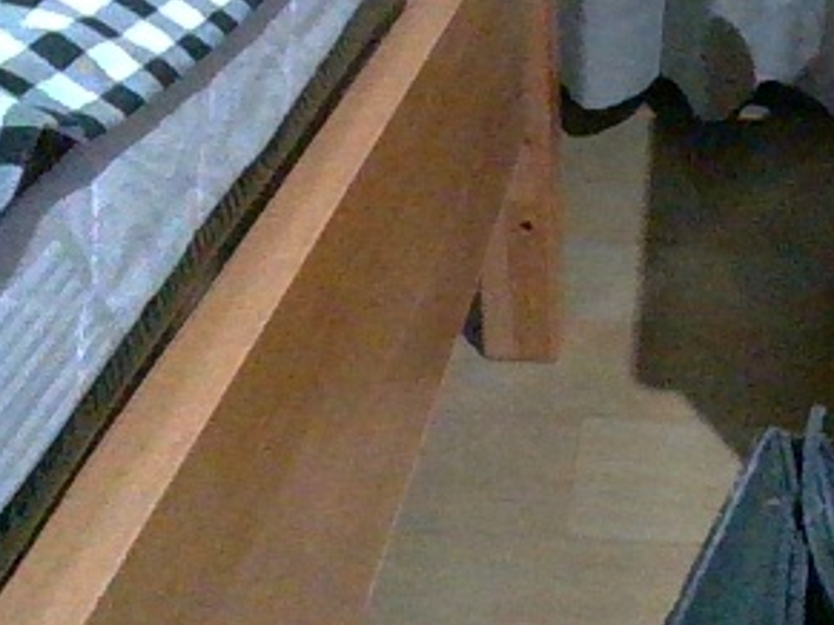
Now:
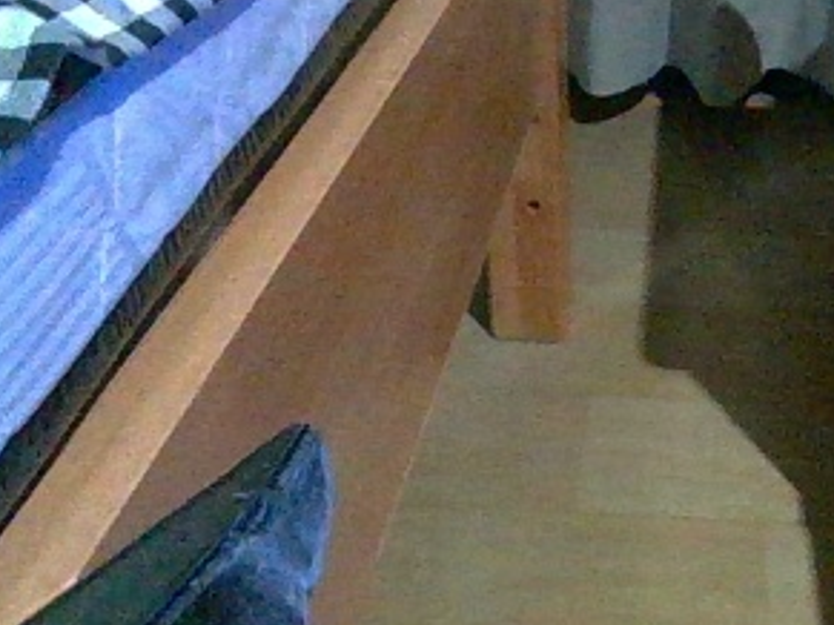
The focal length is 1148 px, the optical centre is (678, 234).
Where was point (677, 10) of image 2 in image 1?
[671, 22]
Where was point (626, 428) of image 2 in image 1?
[619, 451]
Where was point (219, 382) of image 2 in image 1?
[200, 457]
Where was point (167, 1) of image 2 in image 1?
[147, 64]
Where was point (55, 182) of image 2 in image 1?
[30, 262]
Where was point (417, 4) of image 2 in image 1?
[405, 39]
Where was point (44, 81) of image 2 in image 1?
[16, 168]
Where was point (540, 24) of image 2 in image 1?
[532, 46]
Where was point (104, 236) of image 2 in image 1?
[82, 313]
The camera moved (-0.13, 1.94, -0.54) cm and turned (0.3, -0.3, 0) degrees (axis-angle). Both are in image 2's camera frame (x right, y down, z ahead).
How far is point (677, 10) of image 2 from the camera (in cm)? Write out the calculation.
In image 1: (671, 22)
Lens distortion: small
With the camera's turn undone = (671, 22) rotated by (-0.3, 0.3, 0) degrees = (677, 28)
Disparity in y = 28 - 10 = 18 px
Pixels from centre = 28 - 234 = -206 px
Depth = (focal length · move down - pixels from centre · move ahead) / disparity = (1148 · 1.94 - (-206) · (-0.54)) / 18 = (2227.12 - 111.24) / 18 = 2115.88 / 18 = 117.5 cm
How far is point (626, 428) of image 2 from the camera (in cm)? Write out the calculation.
In image 1: (619, 451)
Lens distortion: small
With the camera's turn undone = (619, 451) rotated by (-0.3, 0.3, 0) degrees = (625, 457)
Disparity in y = 457 - 428 = 29 px
Pixels from centre = 457 - 234 = 223 px
Depth = (focal length · move down - pixels from centre · move ahead) / disparity = (1148 · 1.94 - 223 · (-0.54)) / 29 = (2227.12 - (-120.42)) / 29 = 2347.54 / 29 = 80.9 cm
